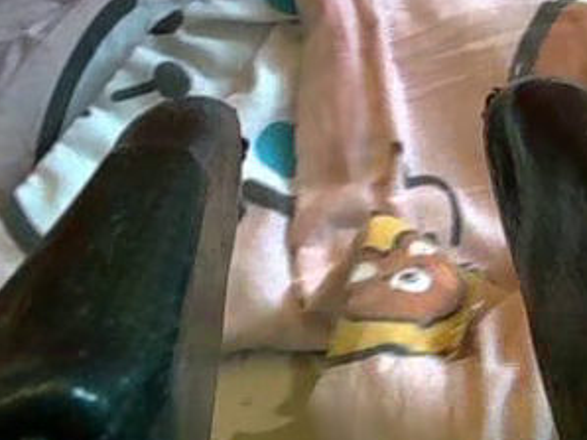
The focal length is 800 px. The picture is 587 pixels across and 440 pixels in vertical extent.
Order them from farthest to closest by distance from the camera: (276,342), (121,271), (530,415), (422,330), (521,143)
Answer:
1. (276,342)
2. (422,330)
3. (530,415)
4. (521,143)
5. (121,271)

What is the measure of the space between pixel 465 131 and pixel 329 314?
99 mm

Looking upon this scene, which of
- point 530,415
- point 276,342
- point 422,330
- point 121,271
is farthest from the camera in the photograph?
point 276,342

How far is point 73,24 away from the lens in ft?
1.254

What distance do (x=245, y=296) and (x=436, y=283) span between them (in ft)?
0.309

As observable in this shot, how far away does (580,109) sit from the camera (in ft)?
0.264

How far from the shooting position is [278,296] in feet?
1.104

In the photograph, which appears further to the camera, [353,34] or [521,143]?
[353,34]

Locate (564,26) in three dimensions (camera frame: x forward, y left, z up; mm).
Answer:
(342, -122, 87)

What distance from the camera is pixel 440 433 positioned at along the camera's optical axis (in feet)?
0.784

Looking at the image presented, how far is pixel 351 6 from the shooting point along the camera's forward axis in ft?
1.179

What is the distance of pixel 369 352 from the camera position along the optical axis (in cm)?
25.7

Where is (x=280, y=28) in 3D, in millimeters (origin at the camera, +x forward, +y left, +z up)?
(373, 7, 92)

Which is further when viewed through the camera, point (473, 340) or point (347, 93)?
point (347, 93)

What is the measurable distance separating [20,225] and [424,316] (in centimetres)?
18.3

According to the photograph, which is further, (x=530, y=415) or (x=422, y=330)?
(x=422, y=330)

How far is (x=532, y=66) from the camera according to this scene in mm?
338

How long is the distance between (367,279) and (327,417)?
52mm

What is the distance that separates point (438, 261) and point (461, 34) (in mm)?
122

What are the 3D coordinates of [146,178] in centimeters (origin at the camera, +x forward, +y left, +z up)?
(7.3, 1.3, 0.4)

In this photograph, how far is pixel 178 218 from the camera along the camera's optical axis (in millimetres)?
69

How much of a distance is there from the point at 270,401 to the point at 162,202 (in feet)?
0.932

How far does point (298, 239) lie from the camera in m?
0.343
